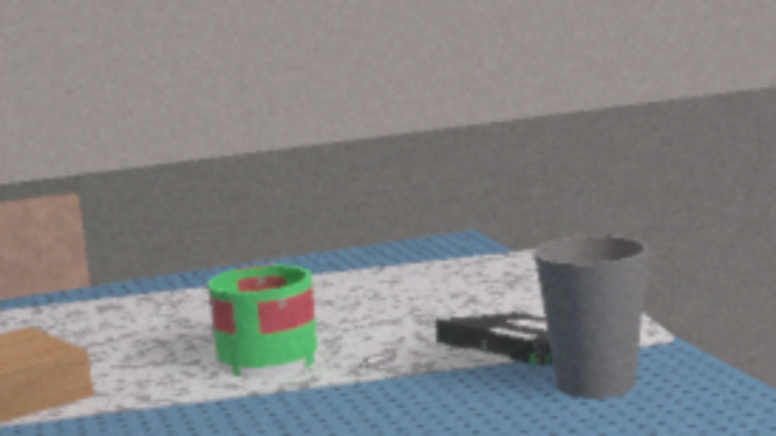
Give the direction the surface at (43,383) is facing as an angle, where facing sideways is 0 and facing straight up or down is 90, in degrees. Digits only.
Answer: 0
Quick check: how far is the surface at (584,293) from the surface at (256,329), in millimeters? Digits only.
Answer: 240
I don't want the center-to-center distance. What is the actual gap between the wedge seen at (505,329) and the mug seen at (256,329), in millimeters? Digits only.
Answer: 88
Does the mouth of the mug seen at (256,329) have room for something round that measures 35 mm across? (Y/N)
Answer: Y
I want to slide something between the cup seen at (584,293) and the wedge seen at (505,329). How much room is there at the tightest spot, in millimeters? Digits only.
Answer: 23
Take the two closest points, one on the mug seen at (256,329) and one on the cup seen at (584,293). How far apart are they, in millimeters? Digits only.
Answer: 174
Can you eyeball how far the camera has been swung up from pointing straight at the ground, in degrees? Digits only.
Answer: 77
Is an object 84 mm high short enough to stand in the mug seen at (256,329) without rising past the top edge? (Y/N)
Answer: N
